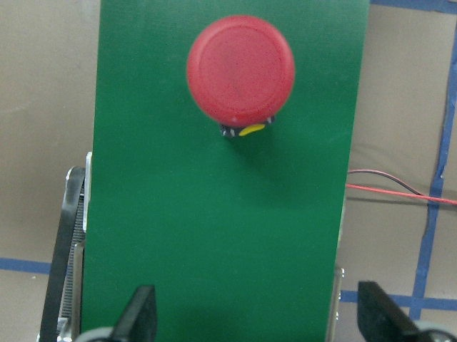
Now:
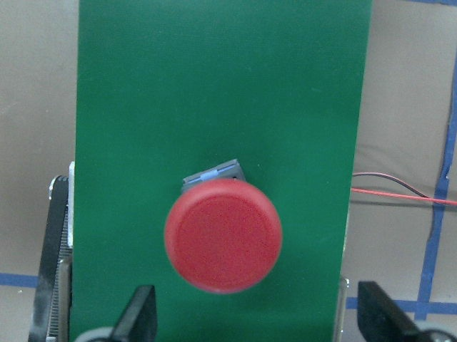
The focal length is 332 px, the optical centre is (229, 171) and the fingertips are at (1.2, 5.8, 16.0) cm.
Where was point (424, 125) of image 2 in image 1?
[420, 126]
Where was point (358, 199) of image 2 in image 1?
[355, 195]
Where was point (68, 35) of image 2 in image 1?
[86, 37]
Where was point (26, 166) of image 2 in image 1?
[43, 158]
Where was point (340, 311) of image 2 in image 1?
[334, 301]
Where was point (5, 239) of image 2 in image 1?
[21, 227]
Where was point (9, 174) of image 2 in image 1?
[27, 166]
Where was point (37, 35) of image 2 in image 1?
[57, 36]
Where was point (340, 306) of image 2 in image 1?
[335, 295]
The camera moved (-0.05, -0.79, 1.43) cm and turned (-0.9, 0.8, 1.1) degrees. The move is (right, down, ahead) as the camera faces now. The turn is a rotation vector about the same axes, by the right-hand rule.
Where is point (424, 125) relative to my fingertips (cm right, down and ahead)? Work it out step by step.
In image 1: (420, 126)
Lens distortion: small
Corrected for the turn = (420, 126) rotated by (0.9, -0.8, -1.1) degrees = (413, 117)
Parallax in x = 413 - 424 = -11 px
Pixels from centre = 413 - 229 = 184 px
Depth = (focal length · move right - pixels from centre · move ahead) / parallax = (332 · (-0.05) - 184 · 1.43) / (-11) = (-16.6 - 263.12) / (-11) = -279.72 / (-11) = 25.4 cm
Right of the camera = (x - centre x) · depth / focal length = (424 - 229) · 25.4 / 332 = 14.9 cm
Down from the camera = (y - centre y) · depth / focal length = (125 - 171) · 25.4 / 332 = -3.5 cm
From the fingertips = (right, down, depth) - fingertips = (14.9, -3.5, 25.4) - (1.2, 5.8, 16.0) = (13.7, -9.3, 9.4) cm
Between the fingers? no
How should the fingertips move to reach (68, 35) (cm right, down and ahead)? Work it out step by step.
In image 1: (86, 37)
Lens distortion: small
Corrected for the turn = (86, 37) rotated by (0.9, -0.8, -1.1) degrees = (77, 33)
Parallax in x = 77 - 68 = 9 px, too small to triangulate
Estimated depth ≈ 23.7 cm
Right of the camera = (x - centre x) · depth / focal length = (68 - 229) · 23.7 / 332 = -11.5 cm
Down from the camera = (y - centre y) · depth / focal length = (35 - 171) · 23.7 / 332 = -9.7 cm
From the fingertips = (right, down, depth) - fingertips = (-11.5, -9.7, 23.7) - (1.2, 5.8, 16.0) = (-12.7, -15.5, 7.7) cm
Between the fingers? no
